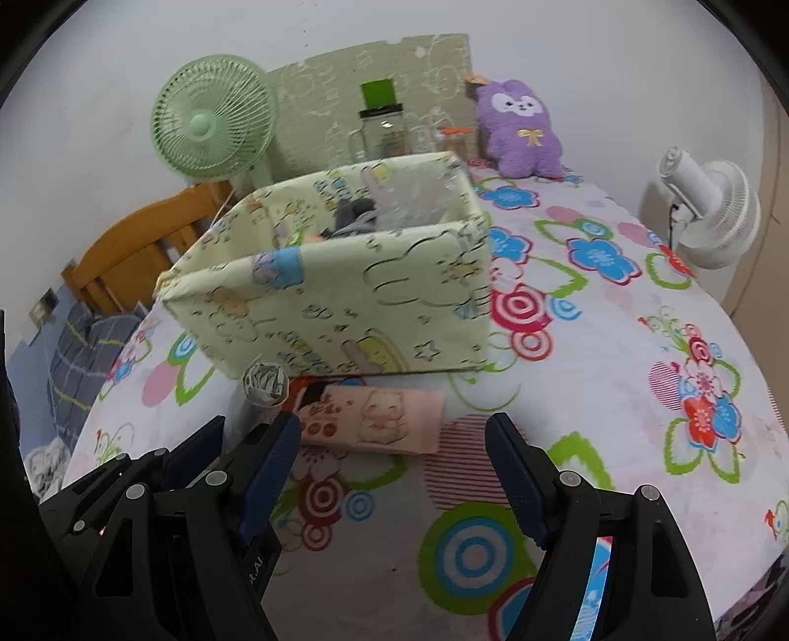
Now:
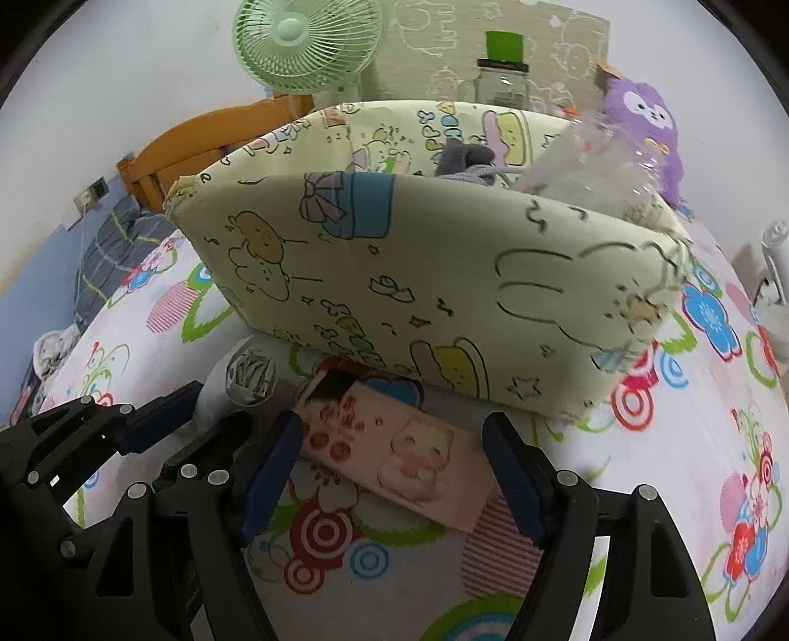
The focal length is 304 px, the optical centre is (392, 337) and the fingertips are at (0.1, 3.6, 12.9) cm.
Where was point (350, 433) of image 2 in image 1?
[333, 416]
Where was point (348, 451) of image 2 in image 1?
[334, 427]
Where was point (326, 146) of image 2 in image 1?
[253, 227]
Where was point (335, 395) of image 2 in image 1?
[315, 398]
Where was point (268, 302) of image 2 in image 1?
[244, 346]
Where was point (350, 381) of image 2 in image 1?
[323, 386]
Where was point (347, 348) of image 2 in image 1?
[304, 365]
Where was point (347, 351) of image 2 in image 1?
[304, 368]
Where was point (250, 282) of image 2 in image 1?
[228, 335]
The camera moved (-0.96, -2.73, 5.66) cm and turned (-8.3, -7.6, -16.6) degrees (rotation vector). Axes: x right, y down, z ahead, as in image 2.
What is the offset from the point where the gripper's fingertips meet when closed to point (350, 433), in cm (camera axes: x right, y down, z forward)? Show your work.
In image 1: (333, 416)
Lens distortion: small
With the camera's turn undone = (333, 416) rotated by (8.3, 7.6, 16.6) degrees = (361, 356)
Disparity in y = 356 - 433 = -77 px
Pixels from centre = 356 - 337 = 19 px
Depth = (focal length · move down - pixels from centre · move ahead) / disparity = (304 · (-2.73) - 19 · 5.66) / (-77) = (-829.92 - 107.54) / (-77) = -937.46 / (-77) = 12.2 cm
Right of the camera = (x - centre x) · depth / focal length = (350 - 392) · 12.2 / 304 = -1.7 cm
Down from the camera = (y - centre y) · depth / focal length = (433 - 337) · 12.2 / 304 = 3.9 cm
From the fingertips = (right, down, depth) - fingertips = (-1.7, 3.9, 12.2) - (0.1, 3.6, 12.9) = (-1.8, 0.3, -0.7) cm
Between the fingers? yes
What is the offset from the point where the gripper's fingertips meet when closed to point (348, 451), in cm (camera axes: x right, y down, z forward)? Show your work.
In image 1: (334, 427)
Lens distortion: small
With the camera's turn undone = (334, 427) rotated by (8.3, 7.6, 16.6) degrees = (360, 366)
Disparity in y = 366 - 451 = -85 px
Pixels from centre = 366 - 337 = 29 px
Depth = (focal length · move down - pixels from centre · move ahead) / disparity = (304 · (-2.73) - 29 · 5.66) / (-85) = (-829.92 - 164.14) / (-85) = -994.06 / (-85) = 11.7 cm
Right of the camera ≈ -1.8 cm
Down from the camera ≈ 4.6 cm
From the fingertips = (right, down, depth) - fingertips = (-1.8, 4.6, 11.7) - (0.1, 3.6, 12.9) = (-1.9, 1.0, -1.2) cm
Between the fingers? yes
